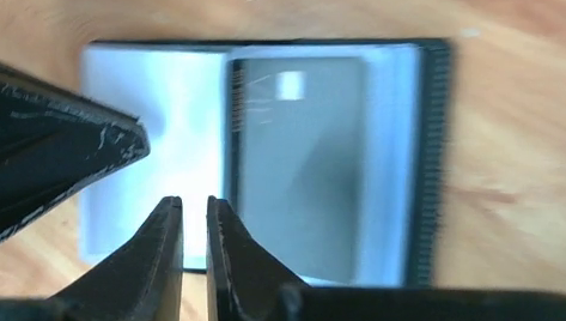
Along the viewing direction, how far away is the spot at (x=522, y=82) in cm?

19.2 cm

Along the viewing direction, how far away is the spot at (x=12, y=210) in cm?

16.7 cm

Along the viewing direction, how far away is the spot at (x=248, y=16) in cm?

21.5 cm

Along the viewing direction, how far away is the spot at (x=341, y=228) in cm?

20.1 cm

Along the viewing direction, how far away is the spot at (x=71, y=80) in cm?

24.4 cm

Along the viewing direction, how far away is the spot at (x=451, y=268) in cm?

20.6 cm

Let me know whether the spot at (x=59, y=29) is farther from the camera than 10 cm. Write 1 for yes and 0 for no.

1

